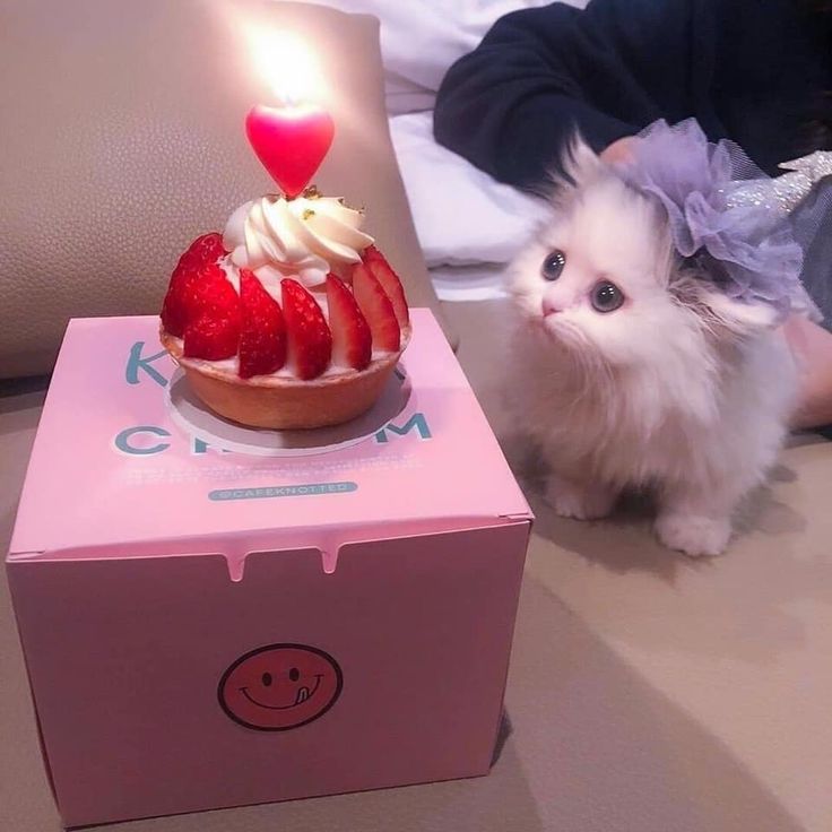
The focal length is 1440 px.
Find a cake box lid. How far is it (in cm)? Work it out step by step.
Pixel: (235, 494)
Opposite edges: (32, 462), (507, 467)
Size in pixels = √((507 - 32)² + (467 - 462)²) = 475 px
Actual size ≈ 15.1 cm
Depth = focal length × actual size / size in pixels = 1440 × 15.1 / 475 = 45.8 cm
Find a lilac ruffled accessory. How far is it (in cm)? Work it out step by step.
Pixel: (721, 214)
Opposite edges: (647, 128), (809, 311)
Size in pixels = √((809 - 647)² + (311 - 128)²) = 244 px
Actual size ≈ 8.7 cm
Depth = focal length × actual size / size in pixels = 1440 × 8.7 / 244 = 51.3 cm
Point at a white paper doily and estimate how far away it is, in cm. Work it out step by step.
Pixel: (280, 440)
Opposite edges: (176, 424), (403, 408)
Size in pixels = √((403 - 176)² + (424 - 408)²) = 228 px
Actual size ≈ 7.6 cm
Depth = focal length × actual size / size in pixels = 1440 × 7.6 / 228 = 48.0 cm
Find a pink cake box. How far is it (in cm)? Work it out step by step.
Pixel: (260, 590)
Opposite edges: (11, 586), (513, 599)
Size in pixels = √((513 - 11)² + (599 - 586)²) = 502 px
Actual size ≈ 15.9 cm
Depth = focal length × actual size / size in pixels = 1440 × 15.9 / 502 = 45.6 cm
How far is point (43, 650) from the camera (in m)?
0.44
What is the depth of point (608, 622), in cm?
56.4
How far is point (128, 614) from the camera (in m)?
0.44
